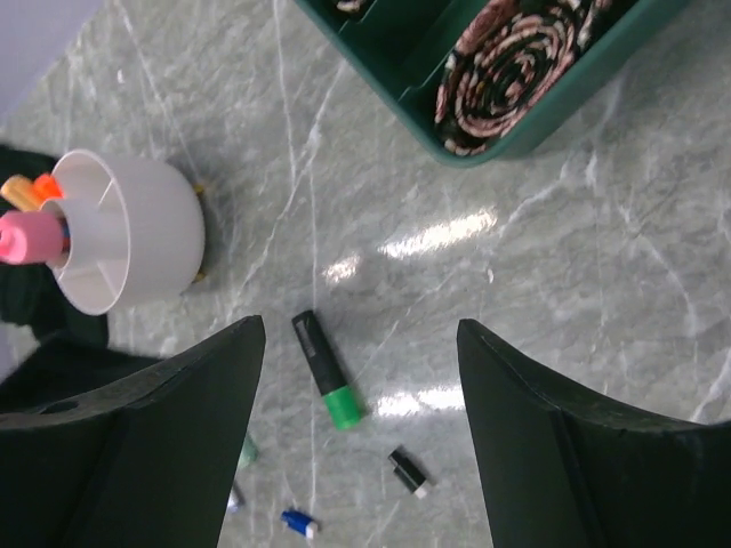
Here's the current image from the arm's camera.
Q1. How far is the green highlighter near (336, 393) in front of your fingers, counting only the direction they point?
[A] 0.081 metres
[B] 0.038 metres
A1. A

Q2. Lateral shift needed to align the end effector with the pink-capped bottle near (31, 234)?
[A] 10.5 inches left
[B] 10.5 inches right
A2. A

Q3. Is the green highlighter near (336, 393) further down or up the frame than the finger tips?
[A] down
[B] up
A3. A

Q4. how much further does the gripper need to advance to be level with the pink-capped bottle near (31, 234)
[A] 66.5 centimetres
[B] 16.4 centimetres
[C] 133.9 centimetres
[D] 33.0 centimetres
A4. B

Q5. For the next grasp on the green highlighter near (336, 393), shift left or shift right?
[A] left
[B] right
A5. A

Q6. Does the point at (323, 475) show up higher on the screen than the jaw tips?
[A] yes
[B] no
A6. B

